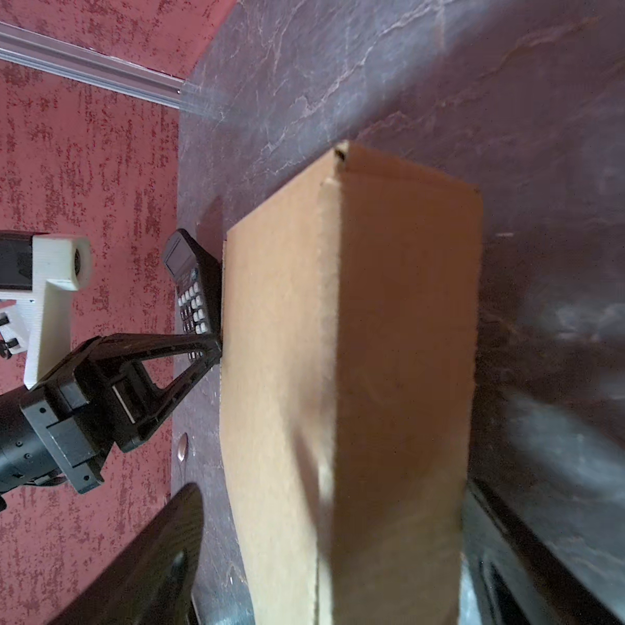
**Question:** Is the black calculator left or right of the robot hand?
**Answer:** Left

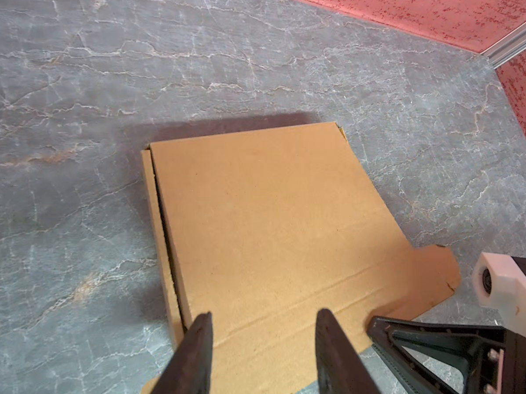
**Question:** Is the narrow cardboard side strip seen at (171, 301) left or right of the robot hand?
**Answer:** Left

